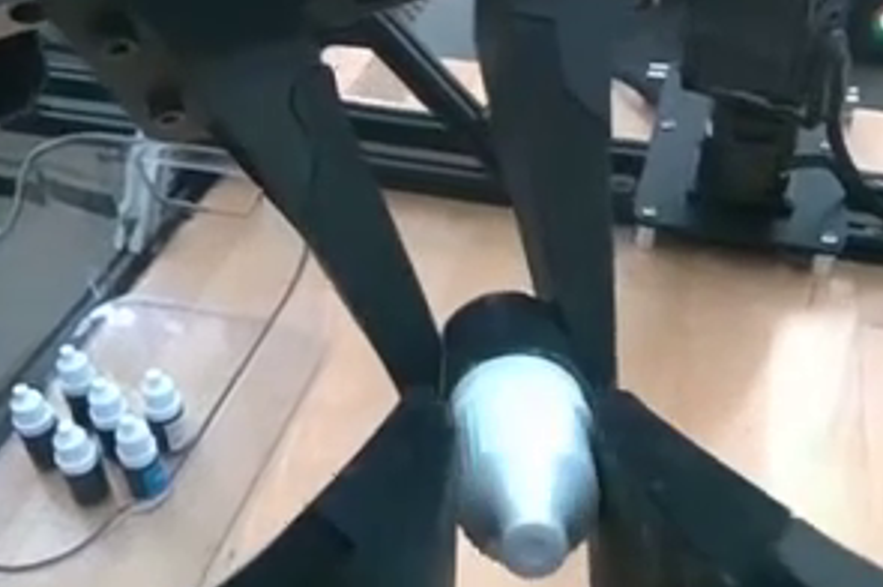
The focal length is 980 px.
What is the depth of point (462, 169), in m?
0.656
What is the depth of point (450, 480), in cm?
8.5
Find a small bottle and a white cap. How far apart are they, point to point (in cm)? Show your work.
Small bottle: pixel (76, 447), depth ~ 44.7 cm
White cap: pixel (136, 441), depth ~ 45.1 cm
Difference in the image plane ~ 2.7 cm
Depth difference = 45.1 - 44.7 = 0.4 cm
Distance = sqrt(difference in the image plane**2 + depth difference**2) = sqrt(2.7**2 + 0.4**2) = 2.7 cm
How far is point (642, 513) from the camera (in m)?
0.085
